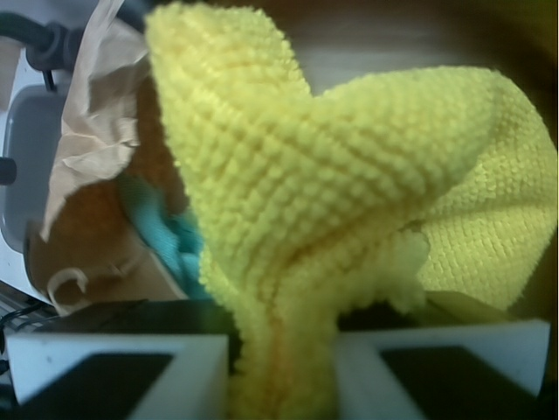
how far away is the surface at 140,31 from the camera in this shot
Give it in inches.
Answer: around 4.1 in
